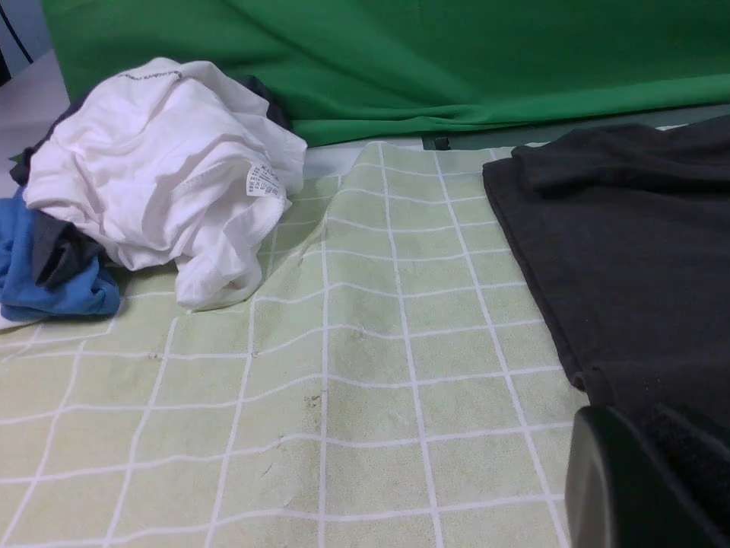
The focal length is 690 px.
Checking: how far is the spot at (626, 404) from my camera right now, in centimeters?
It's about 30 cm away.

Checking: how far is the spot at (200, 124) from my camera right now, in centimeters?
It's about 46 cm away.

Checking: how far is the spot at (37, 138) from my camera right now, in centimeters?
It's about 73 cm away.

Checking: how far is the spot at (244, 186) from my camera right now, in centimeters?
It's about 46 cm away.

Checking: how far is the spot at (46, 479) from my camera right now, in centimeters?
It's about 33 cm away.

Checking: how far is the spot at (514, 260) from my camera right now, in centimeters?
It's about 44 cm away.

